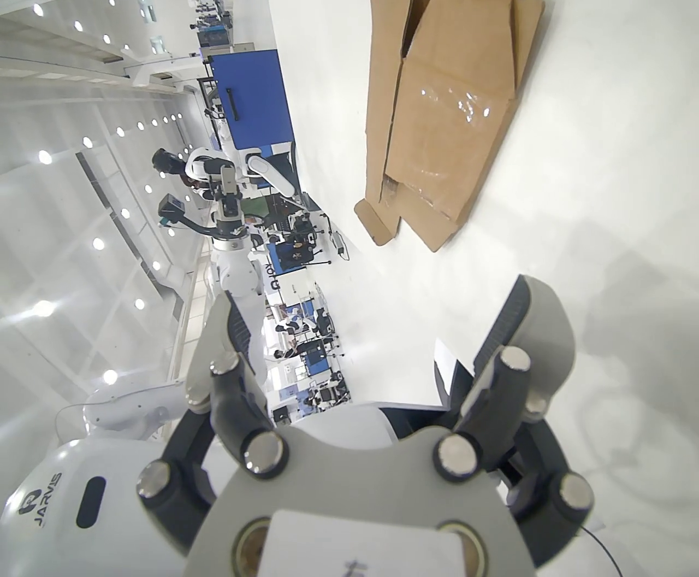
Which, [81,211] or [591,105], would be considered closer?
[591,105]

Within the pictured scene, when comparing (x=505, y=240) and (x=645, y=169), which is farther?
(x=505, y=240)

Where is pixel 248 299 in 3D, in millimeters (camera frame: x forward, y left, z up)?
(591, 250, -54)

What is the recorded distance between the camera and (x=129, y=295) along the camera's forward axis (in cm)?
488.8

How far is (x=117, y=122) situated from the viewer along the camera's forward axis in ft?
16.434

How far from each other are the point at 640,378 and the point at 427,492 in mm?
118

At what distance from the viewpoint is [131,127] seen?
530.5 cm

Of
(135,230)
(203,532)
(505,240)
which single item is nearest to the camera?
(203,532)

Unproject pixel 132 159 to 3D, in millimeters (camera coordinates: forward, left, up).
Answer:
(5305, 4880, 2496)

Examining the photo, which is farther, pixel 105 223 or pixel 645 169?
pixel 105 223

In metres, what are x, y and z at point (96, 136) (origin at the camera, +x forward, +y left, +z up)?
(4.642, 5.120, 2.698)

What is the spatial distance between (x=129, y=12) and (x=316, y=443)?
302.22 inches

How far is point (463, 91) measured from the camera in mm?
136

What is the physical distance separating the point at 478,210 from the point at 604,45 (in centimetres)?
9.2

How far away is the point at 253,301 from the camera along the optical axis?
599mm

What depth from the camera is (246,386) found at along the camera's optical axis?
0.255 ft

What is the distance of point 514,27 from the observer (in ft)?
0.346

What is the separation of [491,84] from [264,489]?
0.570ft

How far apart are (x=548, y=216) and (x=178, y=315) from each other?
7443mm

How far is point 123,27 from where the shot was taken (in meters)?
4.286

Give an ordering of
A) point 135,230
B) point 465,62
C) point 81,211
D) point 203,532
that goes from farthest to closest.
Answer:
point 135,230, point 81,211, point 465,62, point 203,532

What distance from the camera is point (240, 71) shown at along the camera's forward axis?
1.184m

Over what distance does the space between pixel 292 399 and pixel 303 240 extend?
312.5cm
